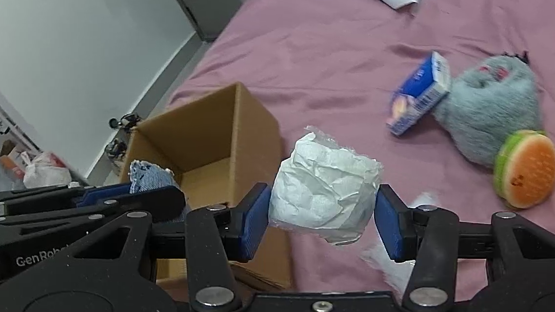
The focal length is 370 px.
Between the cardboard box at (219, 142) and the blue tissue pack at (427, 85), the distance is 244 mm.
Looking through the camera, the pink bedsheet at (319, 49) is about 514 mm away.
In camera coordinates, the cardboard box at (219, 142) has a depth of 413 mm.
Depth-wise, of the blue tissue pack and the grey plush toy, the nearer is the grey plush toy.
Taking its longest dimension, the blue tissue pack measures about 81 mm.
